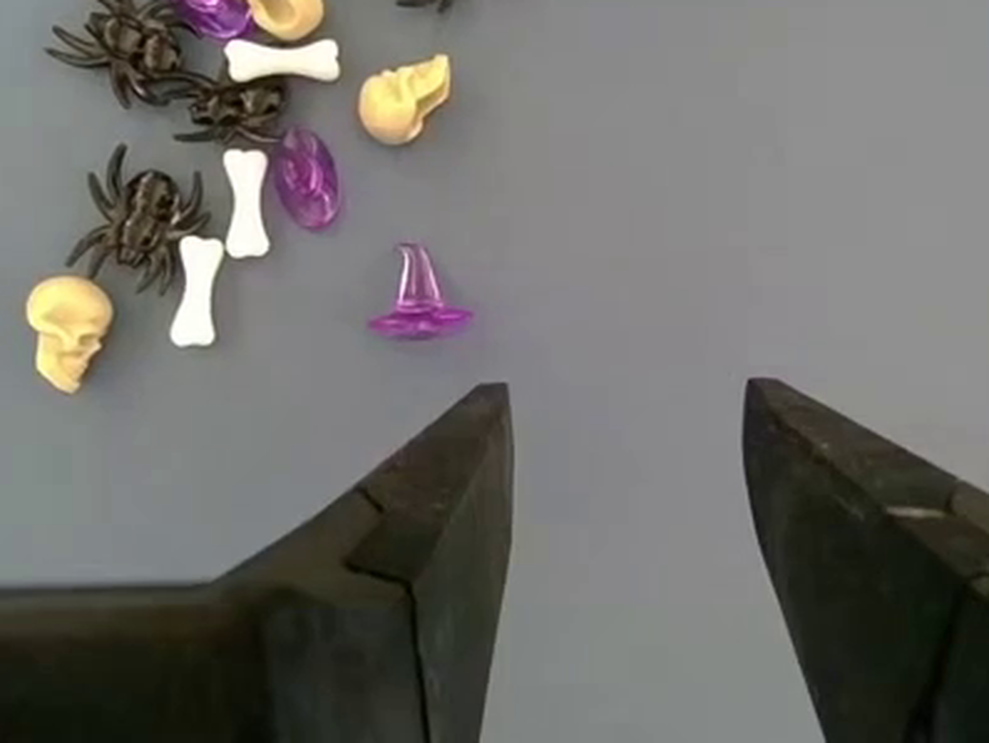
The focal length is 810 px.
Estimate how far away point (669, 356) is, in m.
0.198
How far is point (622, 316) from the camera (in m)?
0.197
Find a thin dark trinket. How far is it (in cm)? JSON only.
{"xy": [155, 217], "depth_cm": 18.3}
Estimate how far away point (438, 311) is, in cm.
18.8
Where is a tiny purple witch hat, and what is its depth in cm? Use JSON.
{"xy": [418, 319], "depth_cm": 18.7}
